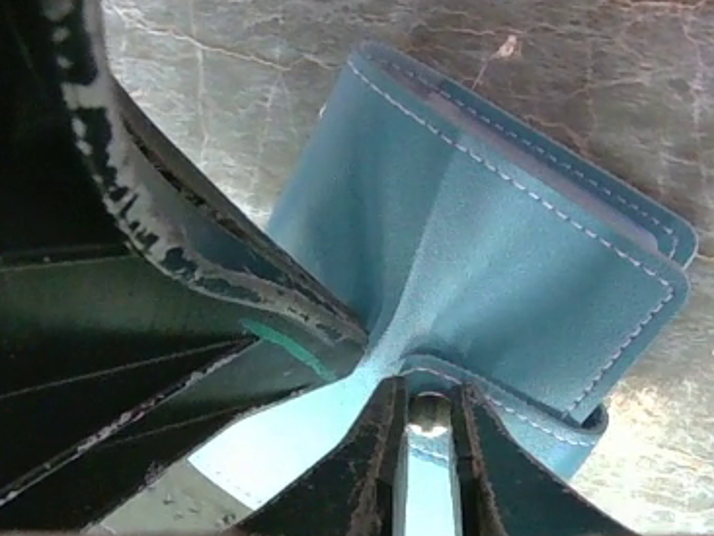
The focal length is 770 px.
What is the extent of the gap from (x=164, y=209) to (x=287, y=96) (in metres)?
0.080

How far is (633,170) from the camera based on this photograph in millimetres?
143

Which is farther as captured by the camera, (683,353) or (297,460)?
(297,460)

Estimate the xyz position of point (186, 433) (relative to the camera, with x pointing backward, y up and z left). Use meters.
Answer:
(-0.133, -0.028, 0.029)

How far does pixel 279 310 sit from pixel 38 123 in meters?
0.059

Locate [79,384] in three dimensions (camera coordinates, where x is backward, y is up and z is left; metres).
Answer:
(-0.107, -0.016, 0.037)

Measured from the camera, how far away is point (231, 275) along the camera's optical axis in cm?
10.0

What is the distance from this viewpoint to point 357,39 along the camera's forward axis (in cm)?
15.6

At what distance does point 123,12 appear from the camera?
0.174 m

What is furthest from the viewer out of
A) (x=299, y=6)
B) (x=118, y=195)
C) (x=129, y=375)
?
(x=299, y=6)

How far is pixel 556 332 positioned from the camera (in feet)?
0.461

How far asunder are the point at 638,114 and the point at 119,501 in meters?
0.114

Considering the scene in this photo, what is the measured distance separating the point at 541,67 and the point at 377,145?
35 mm

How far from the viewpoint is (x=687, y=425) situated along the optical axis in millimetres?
154

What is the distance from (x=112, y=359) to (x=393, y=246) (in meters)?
0.059

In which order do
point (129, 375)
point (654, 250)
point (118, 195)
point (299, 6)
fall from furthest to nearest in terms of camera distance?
point (299, 6), point (654, 250), point (129, 375), point (118, 195)

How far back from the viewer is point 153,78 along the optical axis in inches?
6.96

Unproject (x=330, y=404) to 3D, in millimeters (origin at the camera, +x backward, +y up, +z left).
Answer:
(-164, -29, 5)

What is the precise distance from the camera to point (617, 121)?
0.142 metres

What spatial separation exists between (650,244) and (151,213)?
0.095 metres

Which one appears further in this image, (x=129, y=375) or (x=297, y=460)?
(x=297, y=460)

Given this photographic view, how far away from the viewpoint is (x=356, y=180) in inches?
5.78
